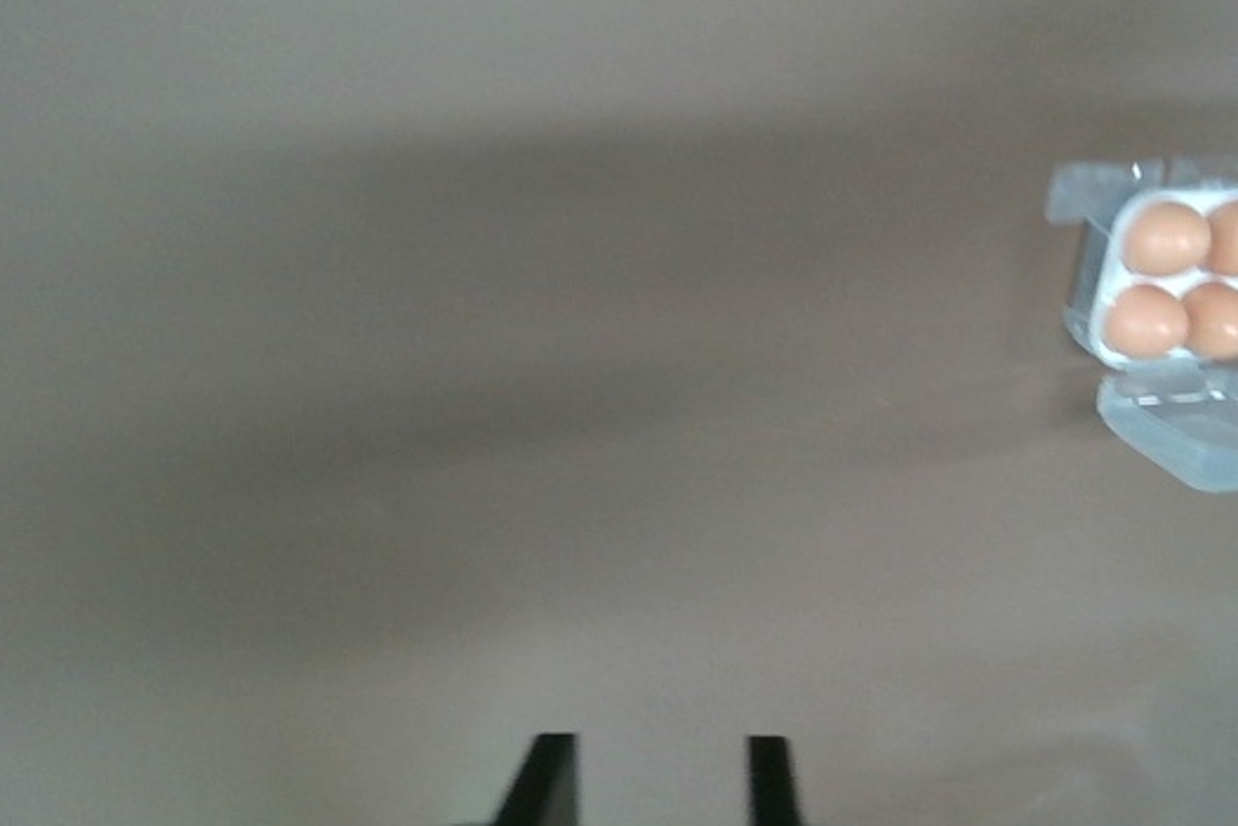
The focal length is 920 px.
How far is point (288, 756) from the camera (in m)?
0.544
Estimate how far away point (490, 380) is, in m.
0.463
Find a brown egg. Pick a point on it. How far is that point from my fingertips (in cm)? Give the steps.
Where the fingertips would meet: at (660, 788), depth ≈ 16.4 cm
Brown egg: at (1147, 316), depth ≈ 48.6 cm
Forward = object depth - fingertip depth = 48.6 - 16.4 = 32.2 cm
Right of the fingertips ≈ 24.0 cm
Down from the fingertips ≈ -13.0 cm
Total distance = √(forward² + right² + down²) = √(32.2² + 24.0² + (-13.0)²) = 42.2 cm
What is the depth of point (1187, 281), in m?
0.503
